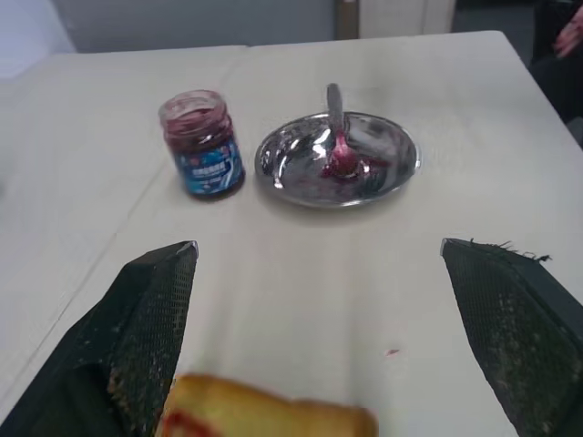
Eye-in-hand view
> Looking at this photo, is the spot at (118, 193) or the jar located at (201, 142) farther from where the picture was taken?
the spot at (118, 193)
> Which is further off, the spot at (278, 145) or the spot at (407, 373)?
the spot at (278, 145)
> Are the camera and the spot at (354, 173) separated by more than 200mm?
yes
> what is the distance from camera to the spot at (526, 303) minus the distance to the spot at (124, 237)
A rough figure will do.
roughly -239mm
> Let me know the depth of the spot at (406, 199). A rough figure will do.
roughly 294mm
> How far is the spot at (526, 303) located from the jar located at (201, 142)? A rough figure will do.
roughly 251mm
